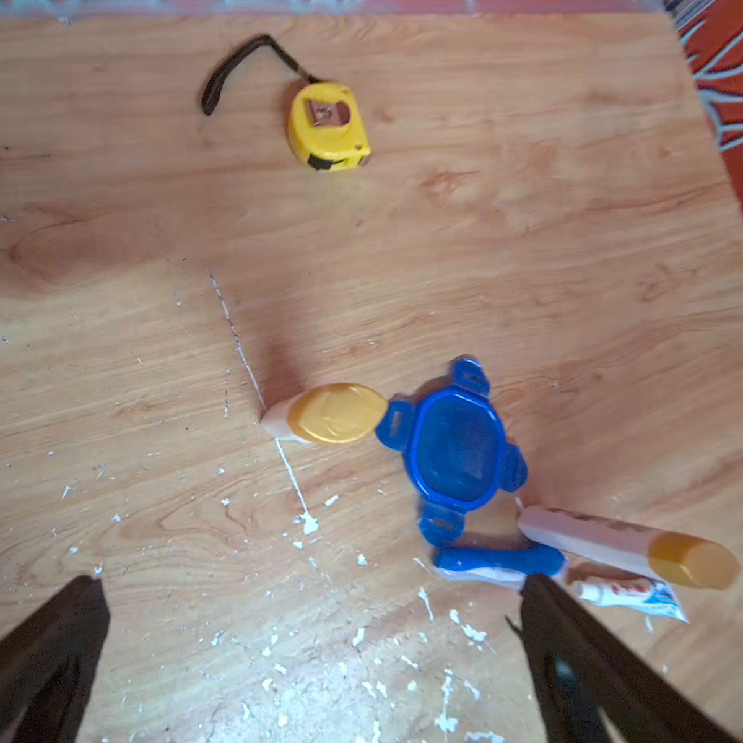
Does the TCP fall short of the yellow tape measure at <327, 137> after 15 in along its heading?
no

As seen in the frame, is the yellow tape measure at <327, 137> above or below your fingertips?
Above.

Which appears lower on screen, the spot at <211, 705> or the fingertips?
The spot at <211, 705>.

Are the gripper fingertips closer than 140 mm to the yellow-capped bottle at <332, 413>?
yes

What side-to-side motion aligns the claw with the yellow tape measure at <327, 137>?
1.2 cm to the right.

